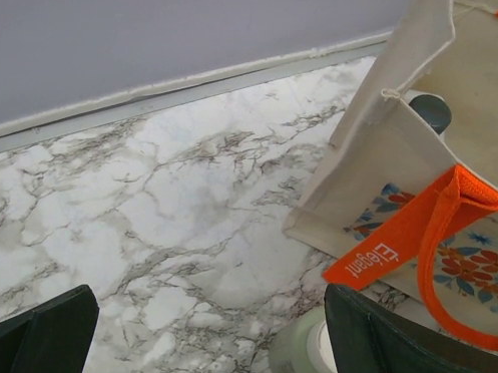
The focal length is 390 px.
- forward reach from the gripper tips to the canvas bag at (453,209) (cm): 8
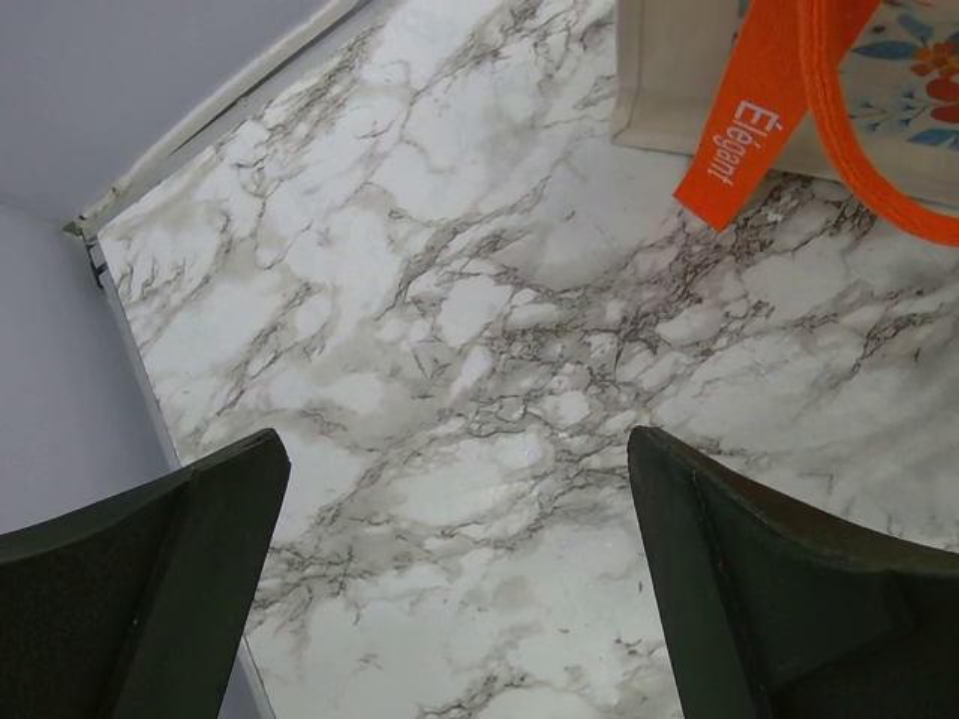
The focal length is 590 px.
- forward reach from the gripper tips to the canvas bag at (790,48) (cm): 16
